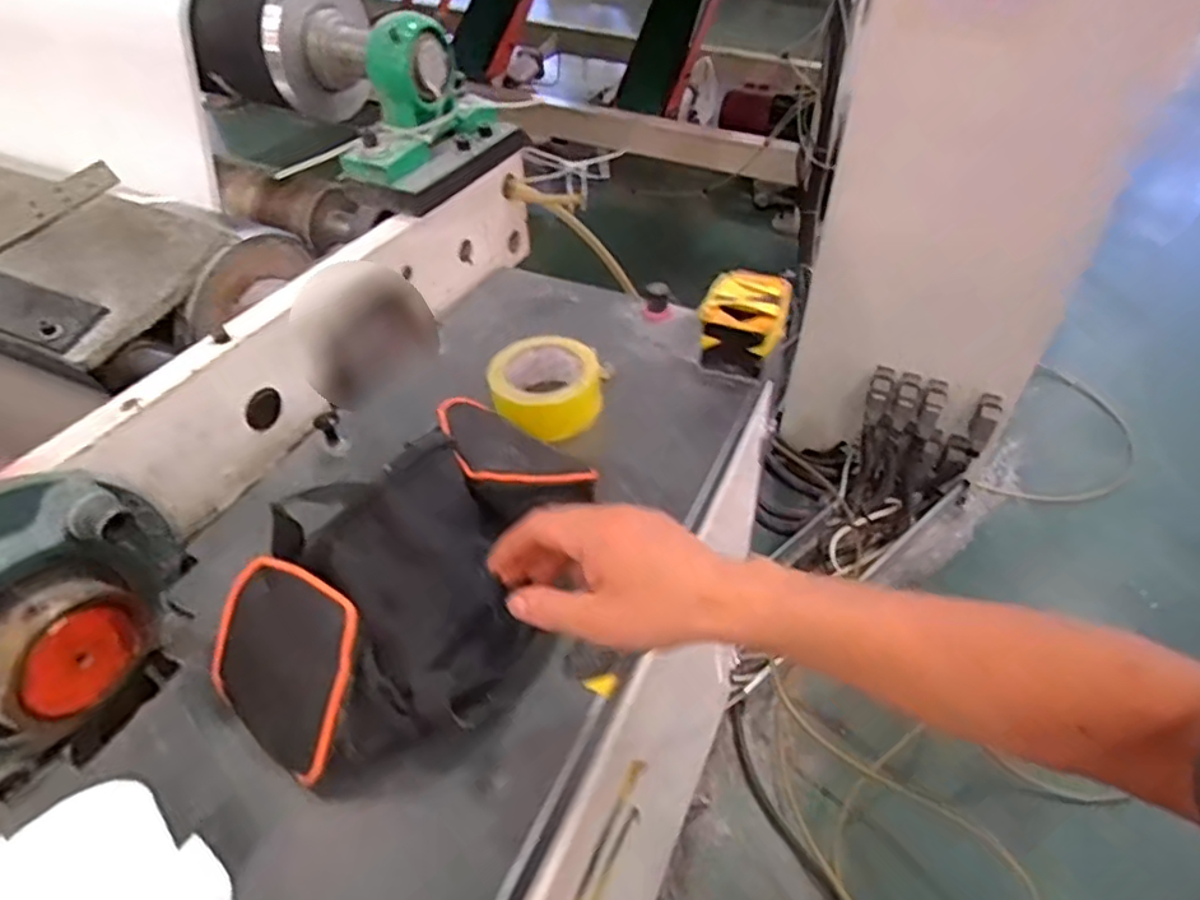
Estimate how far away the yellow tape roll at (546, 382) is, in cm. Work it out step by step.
Edges: (485, 377), (607, 377)
Real size ≈ 12.5 cm
Size in pixels = 607 − 485 = 122 px
Focal length ≈ 710 px
Distance = focal length × real size ÷ size in pixels = 710 × 12.5 ÷ 122 = 72.7 cm
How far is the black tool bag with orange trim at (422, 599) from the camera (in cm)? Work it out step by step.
Edges: (222, 700), (597, 475)
Real size ≈ 33.7 cm
Size in pixels = √((597 − 222)² + (700 − 475)²) = 437 px
Distance = focal length × real size ÷ size in pixels = 710 × 33.7 ÷ 437 = 54.8 cm
